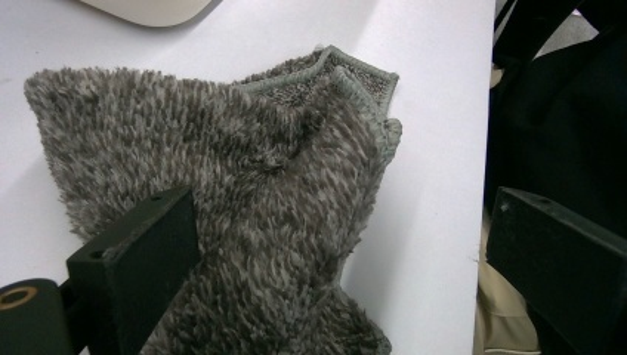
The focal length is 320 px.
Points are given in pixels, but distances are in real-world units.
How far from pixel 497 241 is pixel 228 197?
0.086 meters

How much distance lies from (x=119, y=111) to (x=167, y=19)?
12.0 centimetres

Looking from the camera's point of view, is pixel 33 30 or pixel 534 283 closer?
pixel 534 283

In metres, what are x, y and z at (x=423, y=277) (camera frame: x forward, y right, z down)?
(0.154, 0.053, 0.048)

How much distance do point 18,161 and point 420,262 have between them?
0.634 ft

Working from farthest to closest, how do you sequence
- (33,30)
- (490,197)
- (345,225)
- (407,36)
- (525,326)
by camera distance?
(490,197)
(525,326)
(407,36)
(33,30)
(345,225)

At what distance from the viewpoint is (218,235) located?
0.108 metres

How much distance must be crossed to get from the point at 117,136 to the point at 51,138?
0.023m

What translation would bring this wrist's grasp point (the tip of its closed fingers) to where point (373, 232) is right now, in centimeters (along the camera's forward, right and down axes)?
(4.6, 2.0, 2.0)

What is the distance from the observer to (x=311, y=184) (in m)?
0.096

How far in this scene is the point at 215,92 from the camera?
0.393ft

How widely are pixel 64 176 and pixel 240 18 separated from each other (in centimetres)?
15.1

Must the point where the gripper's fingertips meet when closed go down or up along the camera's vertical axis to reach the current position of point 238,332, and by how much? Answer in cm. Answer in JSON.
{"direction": "down", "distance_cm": 3.2}

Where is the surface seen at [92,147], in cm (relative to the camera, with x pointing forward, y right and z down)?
(10.5, -7.3, -1.0)

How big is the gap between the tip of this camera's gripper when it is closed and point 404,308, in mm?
69

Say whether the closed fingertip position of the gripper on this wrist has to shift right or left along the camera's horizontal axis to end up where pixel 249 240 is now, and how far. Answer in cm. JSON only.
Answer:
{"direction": "left", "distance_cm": 2.9}

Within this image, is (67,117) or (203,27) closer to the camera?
(67,117)

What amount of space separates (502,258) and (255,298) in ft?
0.218

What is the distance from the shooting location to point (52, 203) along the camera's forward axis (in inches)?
5.49

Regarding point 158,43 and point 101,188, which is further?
point 158,43

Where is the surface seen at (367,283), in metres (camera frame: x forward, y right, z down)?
(0.148, 0.025, 0.049)

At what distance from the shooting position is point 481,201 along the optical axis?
7.05 inches

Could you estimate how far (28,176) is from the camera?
0.467 ft

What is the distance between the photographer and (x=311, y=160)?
104 mm

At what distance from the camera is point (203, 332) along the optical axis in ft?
0.274

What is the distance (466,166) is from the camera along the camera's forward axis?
0.189 meters

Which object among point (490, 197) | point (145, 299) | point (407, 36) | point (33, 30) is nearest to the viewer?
point (145, 299)
